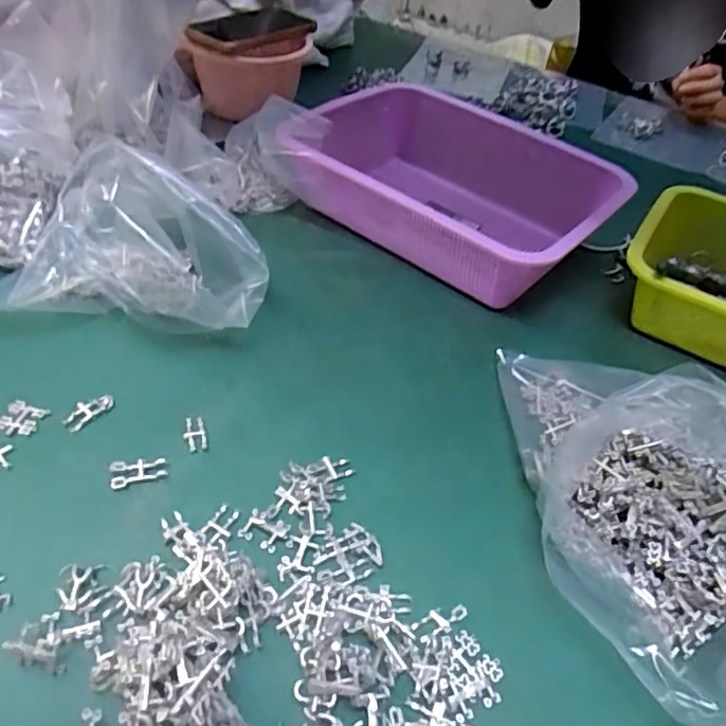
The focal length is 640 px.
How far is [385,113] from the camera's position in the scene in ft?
2.20

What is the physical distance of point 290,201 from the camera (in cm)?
63.8

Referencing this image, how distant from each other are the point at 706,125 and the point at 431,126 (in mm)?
414

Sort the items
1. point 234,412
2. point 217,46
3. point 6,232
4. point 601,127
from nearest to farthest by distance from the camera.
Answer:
point 234,412 → point 6,232 → point 217,46 → point 601,127

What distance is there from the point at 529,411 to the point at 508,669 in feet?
0.63

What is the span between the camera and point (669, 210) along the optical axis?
0.60 meters

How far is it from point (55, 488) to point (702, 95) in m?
0.89

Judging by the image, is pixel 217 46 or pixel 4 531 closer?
pixel 4 531

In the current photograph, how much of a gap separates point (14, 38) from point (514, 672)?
0.70 meters

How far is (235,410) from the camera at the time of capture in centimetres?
45.3

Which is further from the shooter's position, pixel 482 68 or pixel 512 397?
pixel 482 68

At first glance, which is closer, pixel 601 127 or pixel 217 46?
pixel 217 46

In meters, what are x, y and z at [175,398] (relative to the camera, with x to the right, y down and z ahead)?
(-0.135, 0.025, 0.456)

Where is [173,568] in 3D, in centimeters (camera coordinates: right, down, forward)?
(-10.7, 11.6, 35.8)

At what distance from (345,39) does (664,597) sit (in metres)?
0.83

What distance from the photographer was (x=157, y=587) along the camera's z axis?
0.35 metres

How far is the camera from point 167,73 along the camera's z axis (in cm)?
73.9

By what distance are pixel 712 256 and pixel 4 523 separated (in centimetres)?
62.7

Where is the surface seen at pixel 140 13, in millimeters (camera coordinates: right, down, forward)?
(-255, -401, 730)

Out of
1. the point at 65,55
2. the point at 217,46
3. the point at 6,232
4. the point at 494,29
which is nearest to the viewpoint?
the point at 6,232

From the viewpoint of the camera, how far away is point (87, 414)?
436mm

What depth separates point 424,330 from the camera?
1.732ft

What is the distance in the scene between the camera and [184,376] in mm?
472
